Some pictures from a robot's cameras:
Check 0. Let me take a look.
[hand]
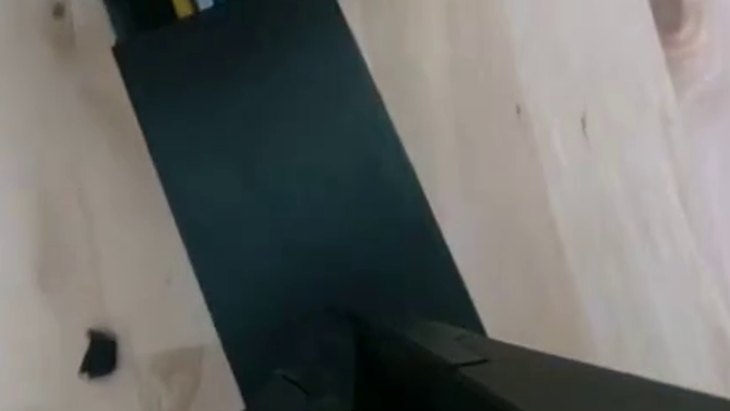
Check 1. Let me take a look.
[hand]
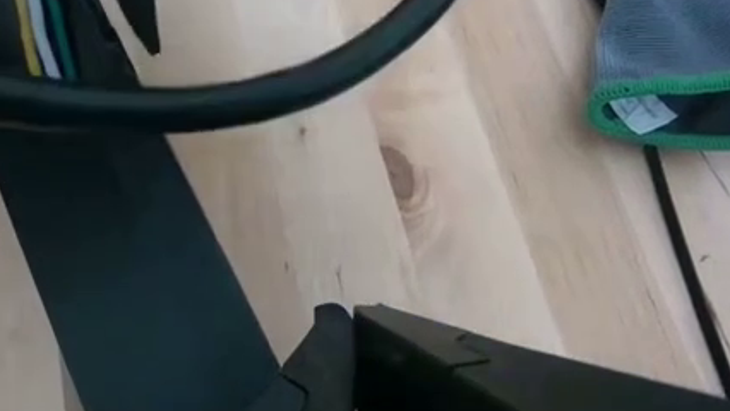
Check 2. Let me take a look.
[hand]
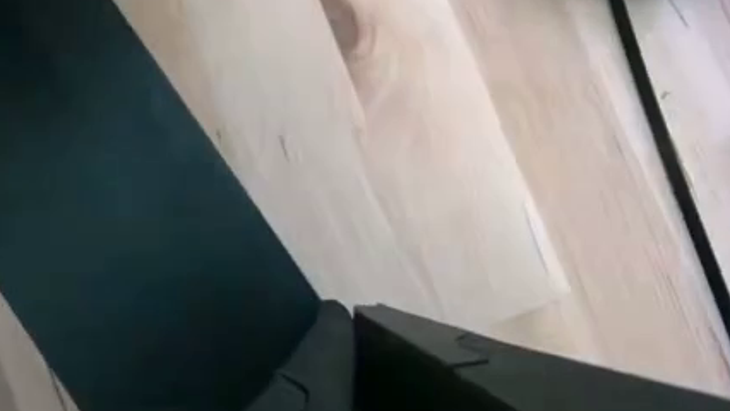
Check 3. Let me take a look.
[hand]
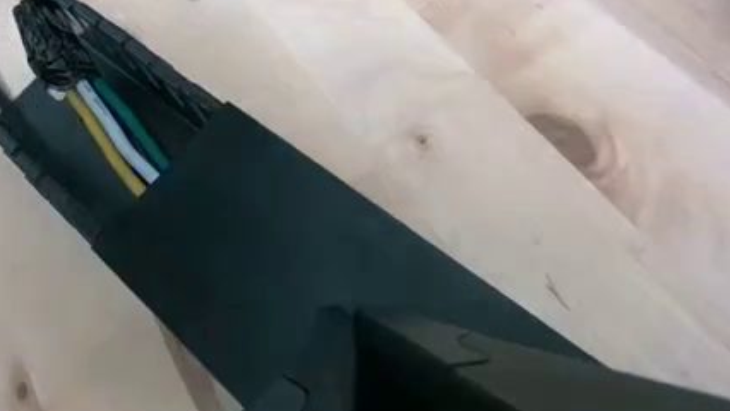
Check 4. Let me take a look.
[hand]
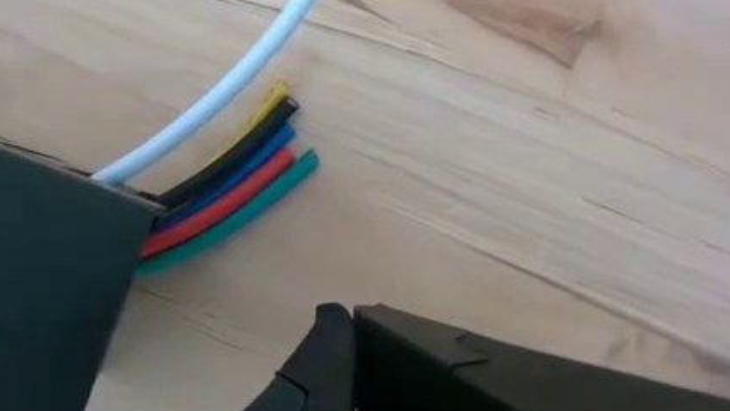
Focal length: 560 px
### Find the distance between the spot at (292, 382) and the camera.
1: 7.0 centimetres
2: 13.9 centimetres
1

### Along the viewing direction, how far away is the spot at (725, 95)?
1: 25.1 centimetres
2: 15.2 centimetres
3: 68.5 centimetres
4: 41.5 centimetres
2

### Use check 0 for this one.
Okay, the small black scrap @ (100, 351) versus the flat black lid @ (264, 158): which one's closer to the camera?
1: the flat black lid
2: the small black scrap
1

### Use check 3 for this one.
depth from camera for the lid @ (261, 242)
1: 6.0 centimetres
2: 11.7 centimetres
2

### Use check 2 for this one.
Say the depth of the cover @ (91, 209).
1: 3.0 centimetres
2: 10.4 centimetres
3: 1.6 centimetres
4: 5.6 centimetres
2

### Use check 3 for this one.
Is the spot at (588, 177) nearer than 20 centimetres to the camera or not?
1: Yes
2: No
1

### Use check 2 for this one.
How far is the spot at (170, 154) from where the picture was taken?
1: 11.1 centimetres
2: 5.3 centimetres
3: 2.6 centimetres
1

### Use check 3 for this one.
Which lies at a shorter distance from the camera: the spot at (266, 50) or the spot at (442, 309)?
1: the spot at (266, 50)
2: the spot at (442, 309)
2

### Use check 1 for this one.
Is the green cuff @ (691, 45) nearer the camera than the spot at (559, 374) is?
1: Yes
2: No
2

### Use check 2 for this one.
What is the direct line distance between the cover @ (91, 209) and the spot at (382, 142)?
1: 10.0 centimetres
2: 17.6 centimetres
1

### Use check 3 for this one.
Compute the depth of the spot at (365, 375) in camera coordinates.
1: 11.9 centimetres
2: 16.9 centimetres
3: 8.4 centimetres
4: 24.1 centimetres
3

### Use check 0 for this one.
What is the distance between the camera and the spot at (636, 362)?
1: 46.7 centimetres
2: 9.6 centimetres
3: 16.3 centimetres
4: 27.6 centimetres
3

